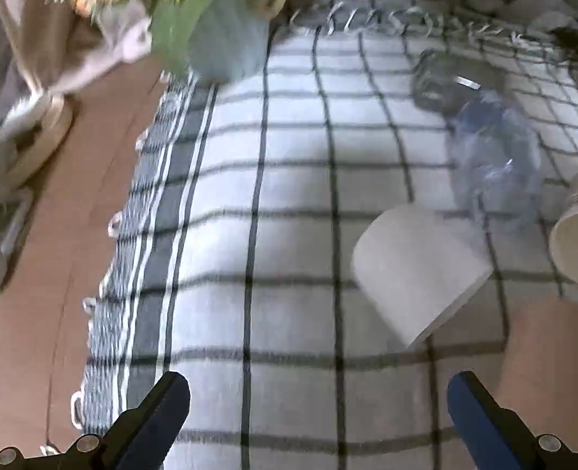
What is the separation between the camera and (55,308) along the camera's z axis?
0.800 feet

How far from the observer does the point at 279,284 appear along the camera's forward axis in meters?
0.224

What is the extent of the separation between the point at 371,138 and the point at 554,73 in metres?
0.390

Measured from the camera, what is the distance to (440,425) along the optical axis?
0.162 metres

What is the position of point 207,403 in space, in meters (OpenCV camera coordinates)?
(-0.054, 0.105, 0.188)

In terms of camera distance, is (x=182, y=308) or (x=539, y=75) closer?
(x=182, y=308)

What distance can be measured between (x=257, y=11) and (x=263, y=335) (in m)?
0.319

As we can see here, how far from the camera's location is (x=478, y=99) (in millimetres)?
223

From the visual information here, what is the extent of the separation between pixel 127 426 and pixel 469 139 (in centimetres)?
26.1

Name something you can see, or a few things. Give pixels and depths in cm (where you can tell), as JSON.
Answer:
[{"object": "pink cup", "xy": [551, 375]}, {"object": "wooden table", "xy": [68, 240], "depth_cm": 28.1}, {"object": "white cup", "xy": [416, 275], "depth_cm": 15.5}]

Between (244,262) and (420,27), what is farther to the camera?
(420,27)

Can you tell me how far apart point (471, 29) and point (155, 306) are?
0.548m

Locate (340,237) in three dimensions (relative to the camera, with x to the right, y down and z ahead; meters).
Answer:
(0.037, 0.002, 0.237)

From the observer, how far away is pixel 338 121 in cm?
30.5

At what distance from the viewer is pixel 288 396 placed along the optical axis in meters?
0.185

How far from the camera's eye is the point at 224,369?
0.198 meters

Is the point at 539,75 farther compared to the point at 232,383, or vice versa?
the point at 539,75

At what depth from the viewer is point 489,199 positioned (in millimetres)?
200
